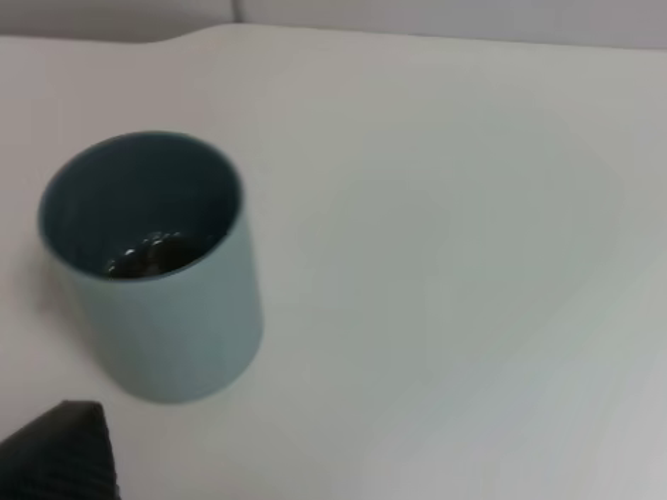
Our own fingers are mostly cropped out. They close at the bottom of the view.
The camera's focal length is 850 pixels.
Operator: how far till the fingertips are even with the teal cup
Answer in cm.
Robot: 23.0cm.
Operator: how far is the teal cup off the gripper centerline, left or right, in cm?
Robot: Left 12.8cm.
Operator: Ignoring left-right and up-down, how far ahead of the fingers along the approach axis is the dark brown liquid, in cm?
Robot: 23.9cm.
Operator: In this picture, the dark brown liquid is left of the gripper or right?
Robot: Left.
